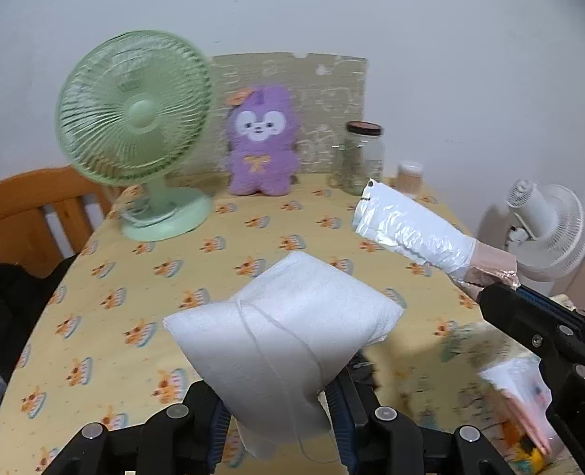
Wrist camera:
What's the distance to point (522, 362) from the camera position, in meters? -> Depth: 0.223 meters.
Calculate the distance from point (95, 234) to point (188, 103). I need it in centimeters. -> Roughly 30.7 centimeters.
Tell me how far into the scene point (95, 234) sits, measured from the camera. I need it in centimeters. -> 45.0 centimeters from the camera.
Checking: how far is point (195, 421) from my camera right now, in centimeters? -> It's 6.8 centimeters away.
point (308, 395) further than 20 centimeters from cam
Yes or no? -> no
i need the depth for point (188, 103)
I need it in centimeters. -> I'd estimate 33.1 centimeters.
